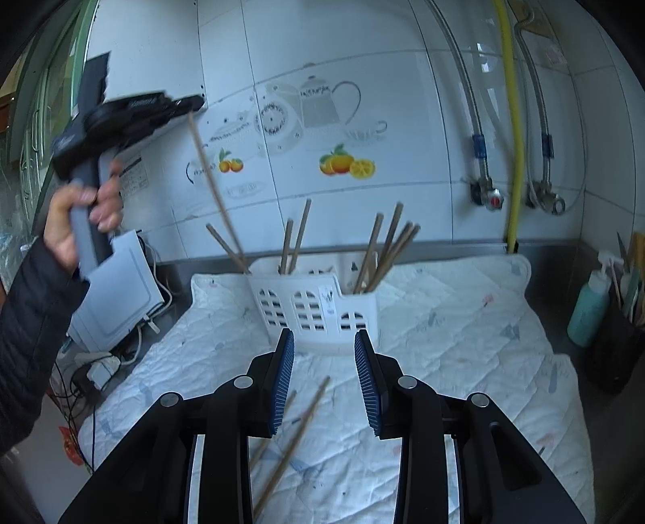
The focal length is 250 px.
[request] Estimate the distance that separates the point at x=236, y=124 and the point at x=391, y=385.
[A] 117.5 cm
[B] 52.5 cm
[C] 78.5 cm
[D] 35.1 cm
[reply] [B] 52.5 cm
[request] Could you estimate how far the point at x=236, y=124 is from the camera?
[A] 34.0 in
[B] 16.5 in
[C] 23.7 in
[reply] [B] 16.5 in
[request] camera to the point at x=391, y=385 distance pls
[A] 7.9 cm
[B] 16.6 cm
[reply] [A] 7.9 cm
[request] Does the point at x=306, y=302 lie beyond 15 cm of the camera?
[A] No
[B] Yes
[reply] [B] Yes
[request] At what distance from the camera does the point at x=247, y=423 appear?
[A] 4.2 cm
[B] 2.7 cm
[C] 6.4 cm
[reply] [C] 6.4 cm
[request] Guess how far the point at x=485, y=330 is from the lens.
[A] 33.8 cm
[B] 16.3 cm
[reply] [A] 33.8 cm
